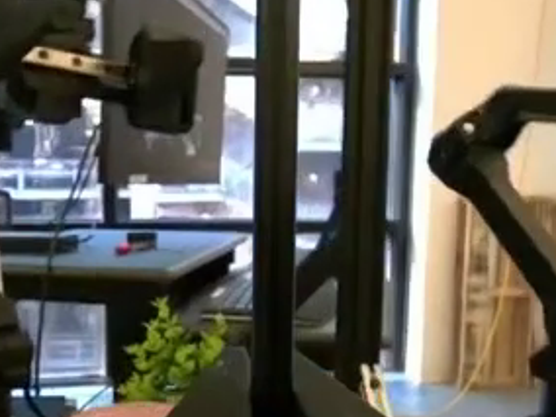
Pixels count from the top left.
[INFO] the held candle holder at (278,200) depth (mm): 87
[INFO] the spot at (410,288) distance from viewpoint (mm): 3489
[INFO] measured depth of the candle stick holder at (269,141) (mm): 86
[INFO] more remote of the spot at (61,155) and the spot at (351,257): spot at (61,155)
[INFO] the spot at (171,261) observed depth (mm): 1036
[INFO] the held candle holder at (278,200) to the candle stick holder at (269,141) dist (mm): 8
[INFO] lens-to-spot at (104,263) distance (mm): 986
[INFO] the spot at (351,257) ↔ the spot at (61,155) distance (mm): 2635
